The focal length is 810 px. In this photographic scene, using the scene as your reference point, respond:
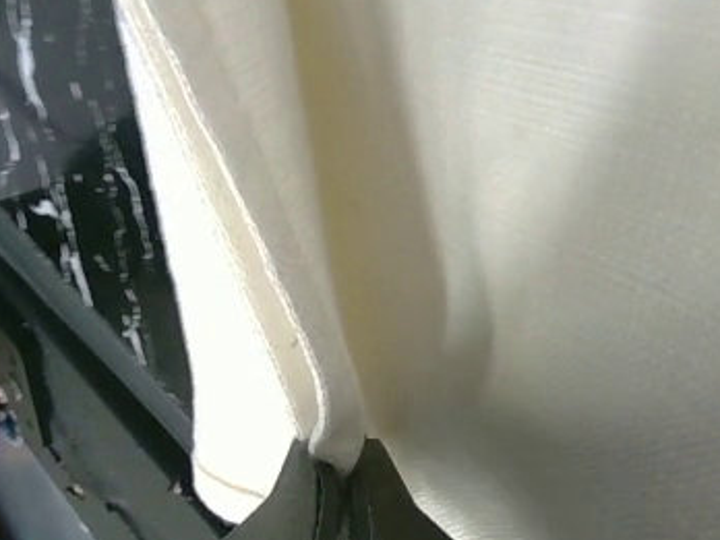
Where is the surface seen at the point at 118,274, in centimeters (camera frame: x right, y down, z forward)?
(-7.1, 0.1, 23.8)

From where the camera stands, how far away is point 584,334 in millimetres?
109

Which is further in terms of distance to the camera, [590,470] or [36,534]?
[36,534]

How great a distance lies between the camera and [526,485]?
0.129 m

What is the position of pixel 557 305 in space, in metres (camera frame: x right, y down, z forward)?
(0.027, 0.005, 0.111)

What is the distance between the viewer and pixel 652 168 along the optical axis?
9.3 centimetres

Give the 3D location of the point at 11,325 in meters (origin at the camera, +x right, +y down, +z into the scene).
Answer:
(-0.145, 0.023, 0.335)

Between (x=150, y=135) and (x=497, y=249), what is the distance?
10.4 centimetres

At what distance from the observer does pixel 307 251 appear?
13.3 cm

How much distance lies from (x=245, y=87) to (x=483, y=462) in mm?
72

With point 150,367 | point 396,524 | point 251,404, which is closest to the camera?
point 396,524

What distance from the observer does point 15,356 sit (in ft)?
1.111

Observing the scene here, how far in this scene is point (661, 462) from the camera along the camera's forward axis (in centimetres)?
10.6

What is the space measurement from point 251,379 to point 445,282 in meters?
0.070

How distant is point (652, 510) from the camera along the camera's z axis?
0.111 metres

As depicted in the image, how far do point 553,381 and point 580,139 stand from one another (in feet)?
0.118

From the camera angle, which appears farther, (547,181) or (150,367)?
(150,367)

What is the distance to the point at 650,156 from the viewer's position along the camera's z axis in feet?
0.304

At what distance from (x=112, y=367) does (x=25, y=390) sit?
7.7cm

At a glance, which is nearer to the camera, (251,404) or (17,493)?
(251,404)

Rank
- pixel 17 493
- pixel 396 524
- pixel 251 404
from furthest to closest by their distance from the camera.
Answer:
pixel 17 493 > pixel 251 404 > pixel 396 524

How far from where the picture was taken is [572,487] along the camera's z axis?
121 mm

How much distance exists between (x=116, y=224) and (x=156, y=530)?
135mm
